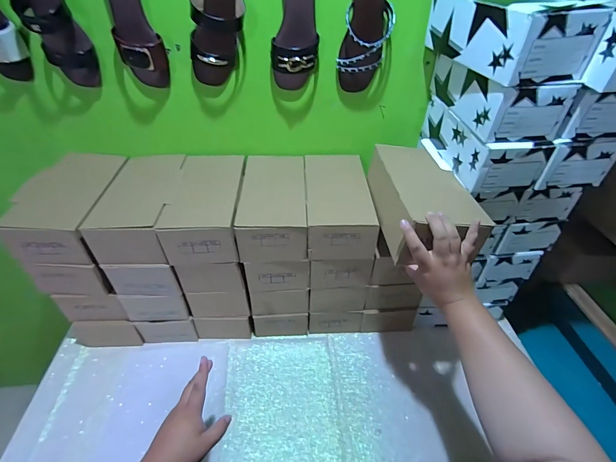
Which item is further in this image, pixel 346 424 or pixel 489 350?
pixel 346 424

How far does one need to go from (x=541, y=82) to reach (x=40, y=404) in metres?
1.15

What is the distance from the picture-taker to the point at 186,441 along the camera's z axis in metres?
0.47

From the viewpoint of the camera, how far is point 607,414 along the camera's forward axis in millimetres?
915

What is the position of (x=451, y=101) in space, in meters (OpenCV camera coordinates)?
(0.284, -0.256, 0.642)

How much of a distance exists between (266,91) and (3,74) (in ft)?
1.73

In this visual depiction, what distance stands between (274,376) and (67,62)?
810 millimetres

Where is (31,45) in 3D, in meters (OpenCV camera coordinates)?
(-0.539, -0.361, 0.633)

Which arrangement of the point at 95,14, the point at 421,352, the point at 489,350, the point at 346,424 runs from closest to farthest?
the point at 489,350, the point at 95,14, the point at 346,424, the point at 421,352

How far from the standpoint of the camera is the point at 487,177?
577 millimetres

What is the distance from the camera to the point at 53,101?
28.16 inches

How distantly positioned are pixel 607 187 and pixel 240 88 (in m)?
0.90

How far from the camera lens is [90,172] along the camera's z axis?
0.74m

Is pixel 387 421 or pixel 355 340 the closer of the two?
pixel 387 421

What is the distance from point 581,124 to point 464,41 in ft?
0.78

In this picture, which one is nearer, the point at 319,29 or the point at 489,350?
the point at 489,350

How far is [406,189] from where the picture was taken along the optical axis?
21.86 inches

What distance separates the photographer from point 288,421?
0.72 meters

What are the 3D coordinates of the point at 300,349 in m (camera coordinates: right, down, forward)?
(-0.019, 0.312, 0.854)

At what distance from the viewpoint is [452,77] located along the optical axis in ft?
2.06

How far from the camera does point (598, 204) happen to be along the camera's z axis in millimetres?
803

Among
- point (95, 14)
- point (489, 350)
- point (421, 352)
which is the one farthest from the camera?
point (421, 352)

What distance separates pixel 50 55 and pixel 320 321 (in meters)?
0.81
